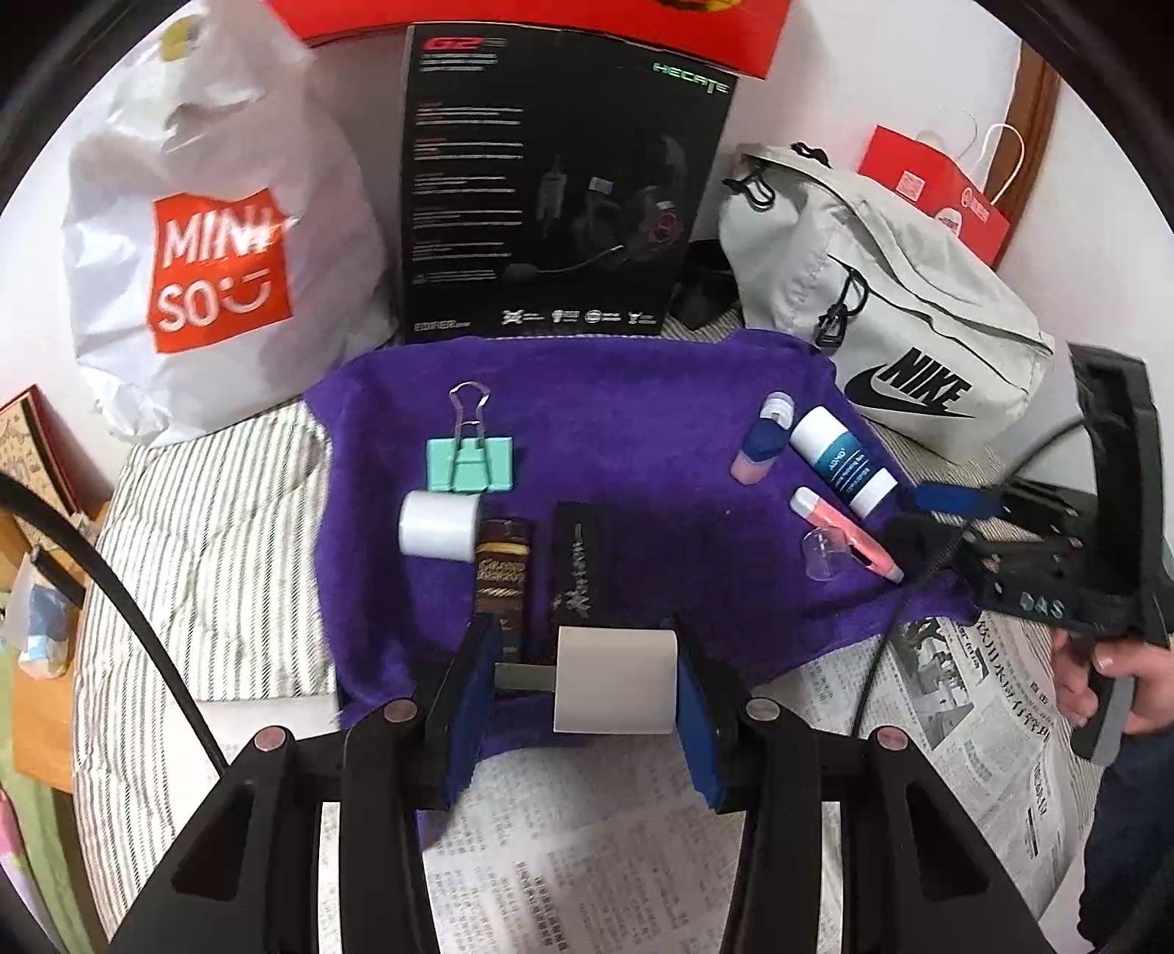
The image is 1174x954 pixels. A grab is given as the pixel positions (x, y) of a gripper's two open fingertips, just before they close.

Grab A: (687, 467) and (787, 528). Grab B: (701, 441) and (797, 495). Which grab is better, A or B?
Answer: B

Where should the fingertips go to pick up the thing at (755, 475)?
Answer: [[723, 442], [781, 484]]

